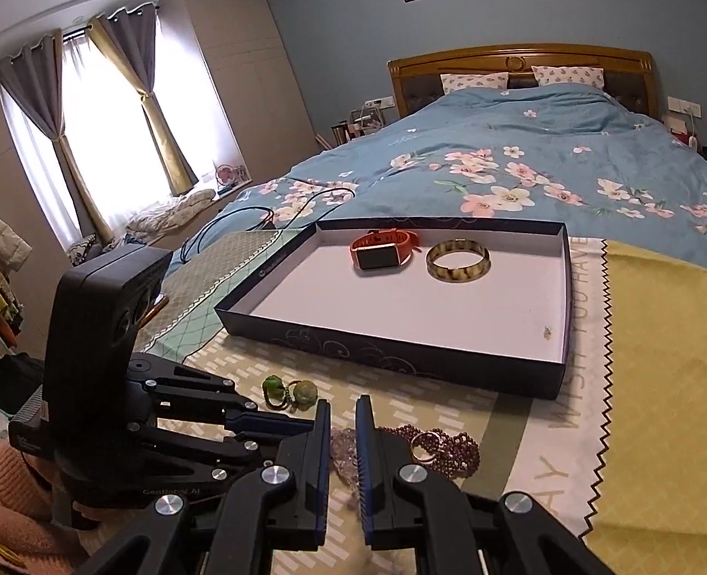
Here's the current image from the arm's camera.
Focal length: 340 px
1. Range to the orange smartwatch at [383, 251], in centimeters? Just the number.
33.8
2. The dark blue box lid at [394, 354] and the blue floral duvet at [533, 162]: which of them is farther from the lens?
blue floral duvet
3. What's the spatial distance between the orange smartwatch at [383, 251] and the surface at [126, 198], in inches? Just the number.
99.6
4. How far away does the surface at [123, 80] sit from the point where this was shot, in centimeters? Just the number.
180.4
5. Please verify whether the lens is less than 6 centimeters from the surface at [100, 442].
no
